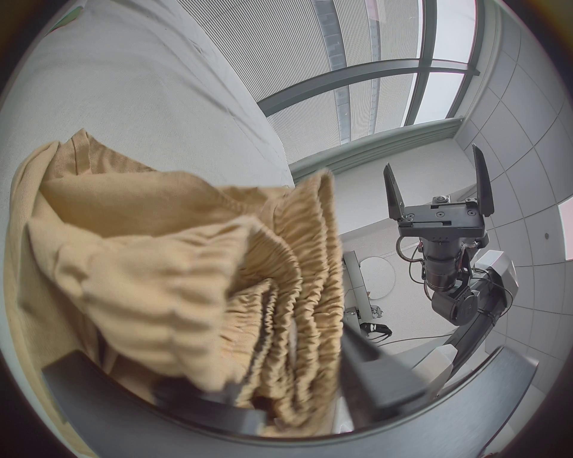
Input: Need the farther of point column 319, row 108 and point column 292, row 150 from the camera.
Output: Point column 292, row 150
Input: Which one is more distant from the lens: point column 360, row 310 or point column 387, row 129?
Output: Point column 360, row 310
Input: Which one's nearer, point column 355, row 288 or point column 424, row 226?
Output: Point column 424, row 226
